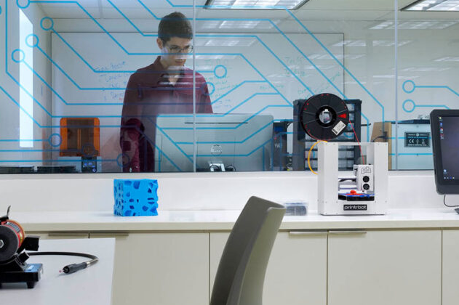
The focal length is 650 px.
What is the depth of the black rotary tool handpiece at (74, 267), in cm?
167.5
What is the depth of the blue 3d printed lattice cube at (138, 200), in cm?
293.8
